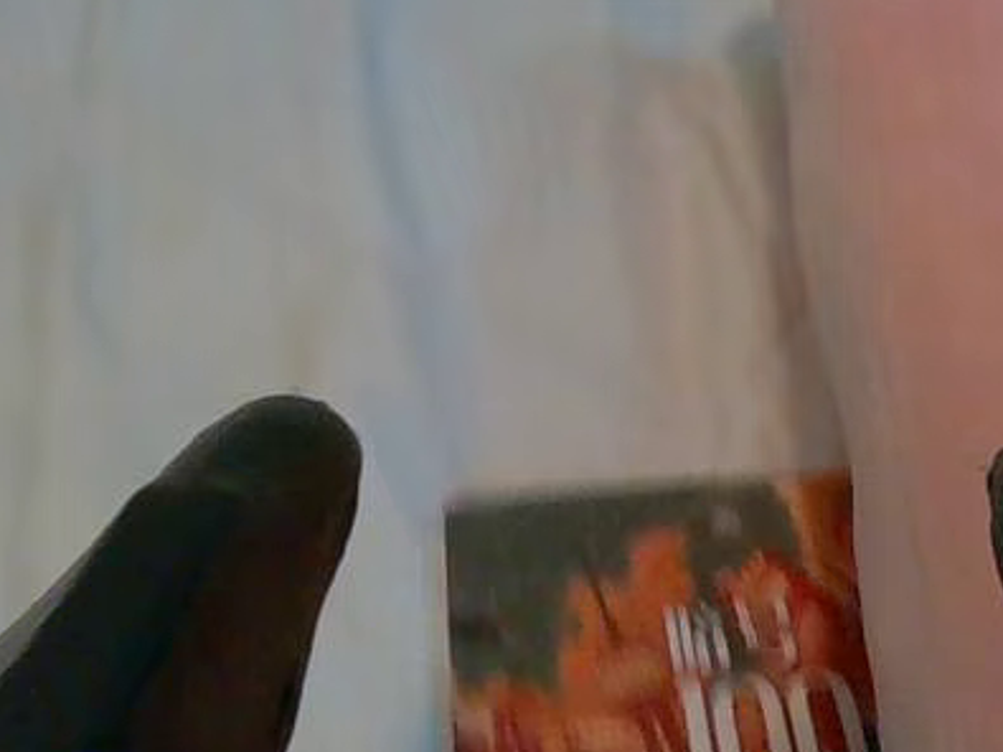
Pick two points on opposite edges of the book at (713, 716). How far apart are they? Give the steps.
Actual size ≈ 9.7 cm
Opposite edges: (456, 728), (874, 710)
Apparent size = √((874 - 456)² + (728 - 710)²) = 418 px
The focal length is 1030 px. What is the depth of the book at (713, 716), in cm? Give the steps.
Depth = focal length · actual size / apparent size = 1030 · 9.7 / 418 = 23.9 cm
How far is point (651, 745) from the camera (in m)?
0.231
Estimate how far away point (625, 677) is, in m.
0.239
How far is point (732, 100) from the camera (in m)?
0.346
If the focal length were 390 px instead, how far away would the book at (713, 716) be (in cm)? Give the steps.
Depth = focal length · actual size / apparent size = 390 · 9.7 / 418 = 9.1 cm
